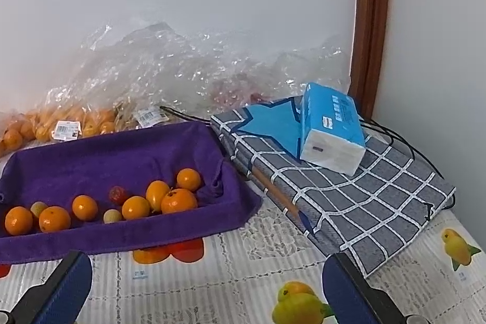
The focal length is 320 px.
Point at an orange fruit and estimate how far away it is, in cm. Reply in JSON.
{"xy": [179, 200], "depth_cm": 37.0}
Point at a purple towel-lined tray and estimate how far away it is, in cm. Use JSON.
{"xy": [52, 174], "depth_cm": 47.5}
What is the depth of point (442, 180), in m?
0.377
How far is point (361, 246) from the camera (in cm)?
30.9
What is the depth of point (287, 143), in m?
0.470
